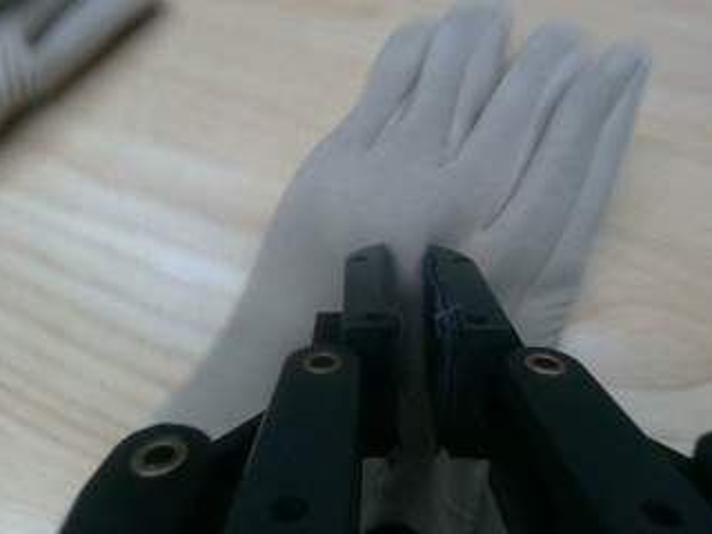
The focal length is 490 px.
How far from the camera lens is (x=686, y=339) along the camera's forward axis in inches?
4.95

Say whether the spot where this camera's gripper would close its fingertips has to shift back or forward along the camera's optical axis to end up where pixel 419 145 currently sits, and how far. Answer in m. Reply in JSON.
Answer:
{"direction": "forward", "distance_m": 0.028}

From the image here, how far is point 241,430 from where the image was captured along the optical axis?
0.07 metres

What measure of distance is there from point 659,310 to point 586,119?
2.37 inches

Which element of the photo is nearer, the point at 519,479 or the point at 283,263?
the point at 519,479

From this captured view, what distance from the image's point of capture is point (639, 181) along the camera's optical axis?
153 mm

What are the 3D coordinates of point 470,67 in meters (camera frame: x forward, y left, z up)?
(0.165, -0.039, 0.068)

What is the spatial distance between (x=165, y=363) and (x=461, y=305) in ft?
0.24

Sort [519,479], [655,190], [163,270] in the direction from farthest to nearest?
[655,190] > [163,270] > [519,479]

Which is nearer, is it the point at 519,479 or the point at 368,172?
the point at 519,479

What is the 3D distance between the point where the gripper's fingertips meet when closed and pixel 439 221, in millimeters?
22

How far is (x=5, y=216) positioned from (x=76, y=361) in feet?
0.17

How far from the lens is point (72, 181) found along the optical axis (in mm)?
140

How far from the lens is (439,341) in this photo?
0.09m

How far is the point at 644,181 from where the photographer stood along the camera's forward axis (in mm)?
153

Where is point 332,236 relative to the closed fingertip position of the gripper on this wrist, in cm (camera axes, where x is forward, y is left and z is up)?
(0.5, 1.5, 1.4)

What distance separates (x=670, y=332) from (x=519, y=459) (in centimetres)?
8.3

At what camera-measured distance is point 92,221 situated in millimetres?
133

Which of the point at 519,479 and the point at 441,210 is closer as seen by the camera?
the point at 519,479

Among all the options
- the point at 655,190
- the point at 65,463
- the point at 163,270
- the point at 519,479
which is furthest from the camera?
the point at 655,190

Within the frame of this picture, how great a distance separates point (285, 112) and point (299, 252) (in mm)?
66

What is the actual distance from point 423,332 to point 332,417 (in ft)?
0.14

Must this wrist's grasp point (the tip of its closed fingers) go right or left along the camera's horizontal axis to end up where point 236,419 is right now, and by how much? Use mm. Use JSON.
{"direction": "left", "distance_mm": 32}

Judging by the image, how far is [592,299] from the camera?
0.405ft

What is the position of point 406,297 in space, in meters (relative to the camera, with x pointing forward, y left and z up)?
(0.106, -0.011, -0.007)

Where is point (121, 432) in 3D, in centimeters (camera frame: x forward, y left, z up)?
(10.7, 5.2, -3.7)

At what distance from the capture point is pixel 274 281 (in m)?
0.11
